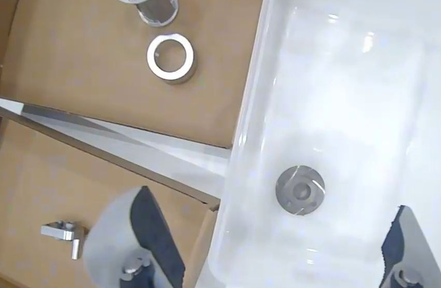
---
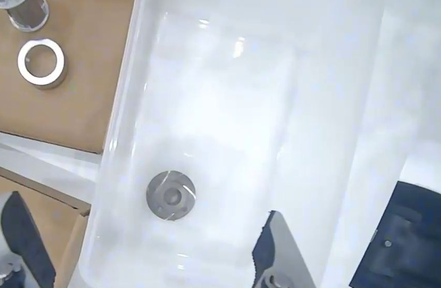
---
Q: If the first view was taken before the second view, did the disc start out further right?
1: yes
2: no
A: 1
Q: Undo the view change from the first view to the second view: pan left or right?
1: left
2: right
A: 1
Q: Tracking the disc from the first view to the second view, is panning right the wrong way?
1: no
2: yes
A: 2
